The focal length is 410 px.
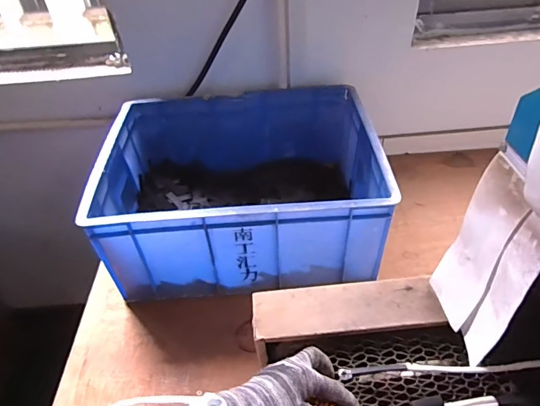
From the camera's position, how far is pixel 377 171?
0.728m

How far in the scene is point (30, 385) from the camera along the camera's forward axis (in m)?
1.394

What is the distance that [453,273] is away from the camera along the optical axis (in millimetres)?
492

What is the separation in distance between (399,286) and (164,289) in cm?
45.1

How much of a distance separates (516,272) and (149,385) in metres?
0.578

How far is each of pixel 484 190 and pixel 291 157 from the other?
0.680m

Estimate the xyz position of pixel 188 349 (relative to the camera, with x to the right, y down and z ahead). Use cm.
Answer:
(-14.6, 26.2, 72.9)

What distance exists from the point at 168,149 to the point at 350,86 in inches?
18.12

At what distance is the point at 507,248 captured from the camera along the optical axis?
1.271 feet

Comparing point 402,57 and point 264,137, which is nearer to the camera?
point 402,57

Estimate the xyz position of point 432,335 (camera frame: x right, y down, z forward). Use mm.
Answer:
(208, 169, 523)

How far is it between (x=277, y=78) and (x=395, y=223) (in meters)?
0.427

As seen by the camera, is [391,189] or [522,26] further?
[522,26]

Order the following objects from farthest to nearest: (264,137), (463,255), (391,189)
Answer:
(264,137) > (391,189) > (463,255)

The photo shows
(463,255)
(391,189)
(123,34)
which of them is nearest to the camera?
(463,255)

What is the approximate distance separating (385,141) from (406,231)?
0.274 metres

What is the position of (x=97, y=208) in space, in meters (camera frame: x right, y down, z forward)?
(-0.295, 0.010, 0.696)

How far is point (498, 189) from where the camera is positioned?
0.403m

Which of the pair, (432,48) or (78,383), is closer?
(78,383)

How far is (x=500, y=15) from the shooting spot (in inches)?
36.72

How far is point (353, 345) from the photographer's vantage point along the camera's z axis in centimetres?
50.7

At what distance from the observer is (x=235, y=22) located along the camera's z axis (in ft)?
2.690

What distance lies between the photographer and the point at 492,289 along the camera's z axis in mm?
422
